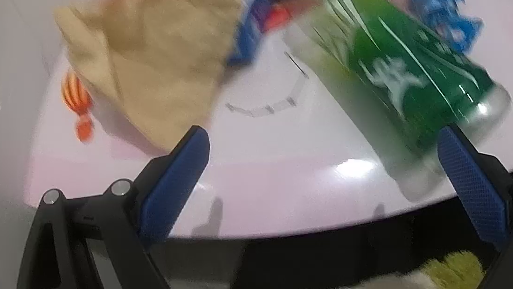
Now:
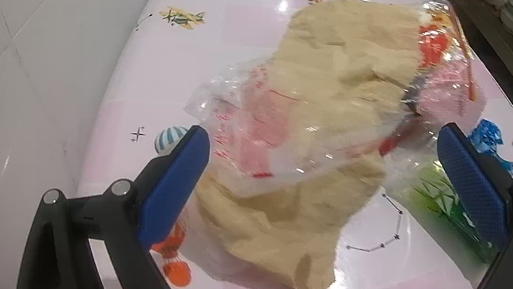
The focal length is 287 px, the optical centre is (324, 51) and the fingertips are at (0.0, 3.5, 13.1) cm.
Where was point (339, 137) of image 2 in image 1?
out of view
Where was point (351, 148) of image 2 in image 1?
out of view
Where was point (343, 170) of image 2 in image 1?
out of view
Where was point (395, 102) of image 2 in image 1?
out of view
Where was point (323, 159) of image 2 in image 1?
out of view
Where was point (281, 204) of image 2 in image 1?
[125, 29]
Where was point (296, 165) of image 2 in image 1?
out of view
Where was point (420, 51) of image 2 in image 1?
out of view
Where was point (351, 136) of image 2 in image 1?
out of view
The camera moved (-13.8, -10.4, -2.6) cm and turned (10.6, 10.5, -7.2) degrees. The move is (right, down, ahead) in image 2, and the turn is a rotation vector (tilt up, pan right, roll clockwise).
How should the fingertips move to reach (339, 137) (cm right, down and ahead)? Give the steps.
Same point in image 1: out of view, so can't triangulate
Estimated depth ≈ 19.5 cm
Right of the camera ≈ 1.0 cm
Down from the camera ≈ 6.0 cm
Offset = (right, down, depth) − fingertips = (1.0, 6.0, 19.5) − (0.0, 3.5, 13.1) = (1.0, 2.5, 6.4) cm
Is that point where the fingertips would close? no
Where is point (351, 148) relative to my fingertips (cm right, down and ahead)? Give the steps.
Same point in image 1: out of view, so can't triangulate
Estimated depth ≈ 19.7 cm
Right of the camera ≈ 1.9 cm
Down from the camera ≈ 6.9 cm
Offset = (right, down, depth) − fingertips = (1.9, 6.9, 19.7) − (0.0, 3.5, 13.1) = (1.9, 3.4, 6.6) cm
Is that point where the fingertips would close? no
